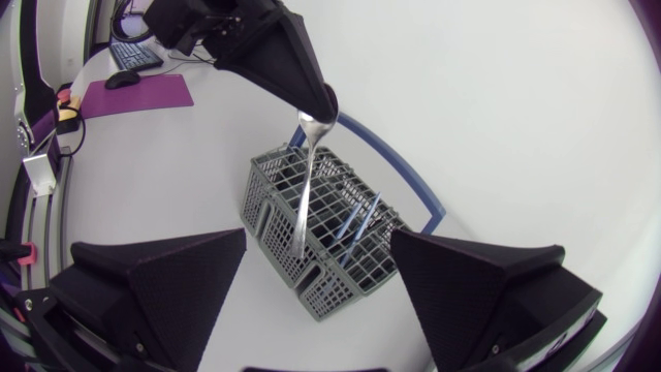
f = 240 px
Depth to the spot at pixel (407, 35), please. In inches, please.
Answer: approx. 26.1in
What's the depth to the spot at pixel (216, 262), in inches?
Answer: approx. 2.8in
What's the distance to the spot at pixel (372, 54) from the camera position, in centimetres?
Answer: approx. 77.7cm
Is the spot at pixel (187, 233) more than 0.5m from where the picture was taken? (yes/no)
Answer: no
